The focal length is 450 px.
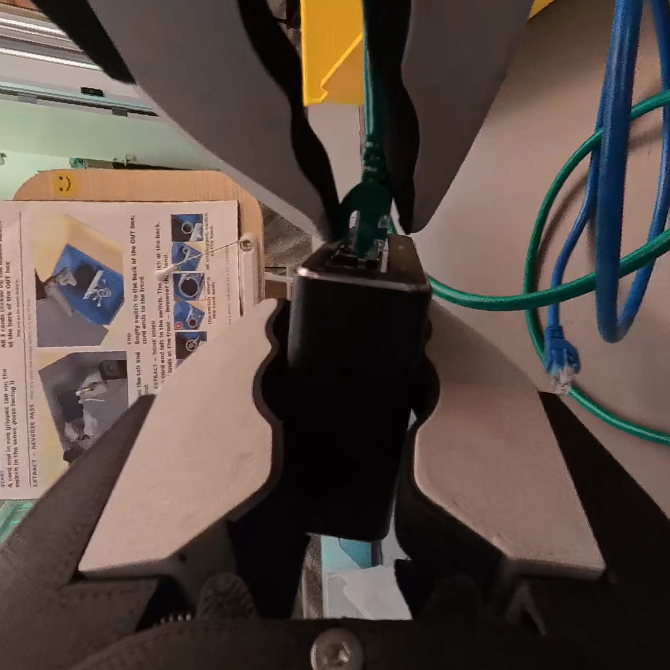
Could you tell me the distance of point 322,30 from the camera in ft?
1.273

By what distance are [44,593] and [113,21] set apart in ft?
0.261

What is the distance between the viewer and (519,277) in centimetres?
31.2

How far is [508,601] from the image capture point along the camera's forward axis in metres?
0.062

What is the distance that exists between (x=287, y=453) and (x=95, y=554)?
43 millimetres

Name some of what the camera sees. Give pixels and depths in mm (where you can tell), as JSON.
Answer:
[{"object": "blue cord", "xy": [617, 92]}, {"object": "printed instruction sheet", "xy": [46, 343], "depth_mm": 445}, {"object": "green cord", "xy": [368, 208]}, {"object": "black switch", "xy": [351, 384], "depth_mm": 95}]

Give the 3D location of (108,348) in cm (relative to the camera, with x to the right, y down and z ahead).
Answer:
(-21.8, 1.3, 45.0)

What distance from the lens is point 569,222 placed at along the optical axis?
273 millimetres

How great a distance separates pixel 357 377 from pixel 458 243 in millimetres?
302

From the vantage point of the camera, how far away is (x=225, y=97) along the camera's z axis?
3.05 inches

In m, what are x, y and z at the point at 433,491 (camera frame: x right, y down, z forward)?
(0.016, 0.025, 0.071)

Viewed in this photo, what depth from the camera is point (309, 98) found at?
0.386 meters

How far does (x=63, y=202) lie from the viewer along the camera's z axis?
0.444 m

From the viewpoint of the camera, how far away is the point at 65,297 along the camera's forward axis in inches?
17.54

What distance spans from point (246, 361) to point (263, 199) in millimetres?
36
